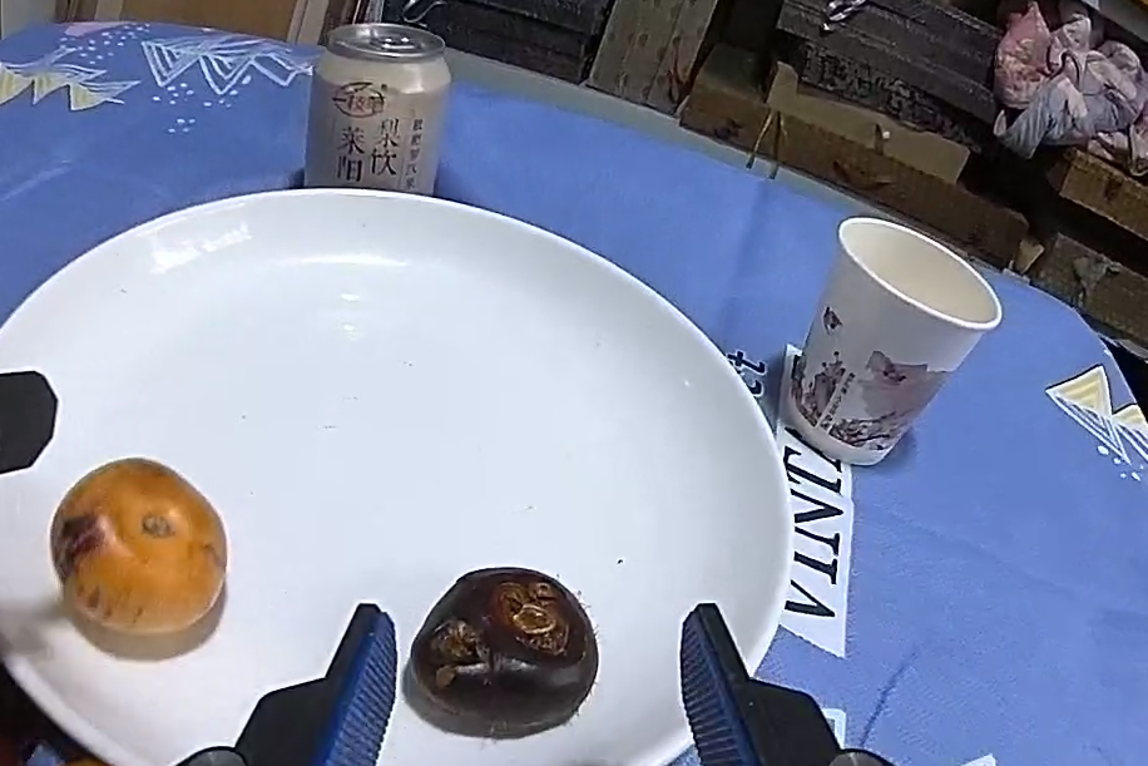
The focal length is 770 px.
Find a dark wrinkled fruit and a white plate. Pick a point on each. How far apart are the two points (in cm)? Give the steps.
Dark wrinkled fruit: at (505, 657), depth ≈ 17.4 cm
White plate: at (400, 396), depth ≈ 26.6 cm
Gap in the image plane ≈ 7.6 cm
Depth gap = 26.6 - 17.4 = 9.2 cm
Straight-line distance = sqrt(gap in the image plane^2 + depth gap^2) = sqrt(7.6^2 + 9.2^2) = 11.9 cm
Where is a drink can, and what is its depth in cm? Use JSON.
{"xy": [380, 79], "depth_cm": 30.3}
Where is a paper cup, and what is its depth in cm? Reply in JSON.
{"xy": [909, 306], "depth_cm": 24.6}
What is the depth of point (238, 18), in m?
1.124
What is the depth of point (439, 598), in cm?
19.1
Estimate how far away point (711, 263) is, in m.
0.395
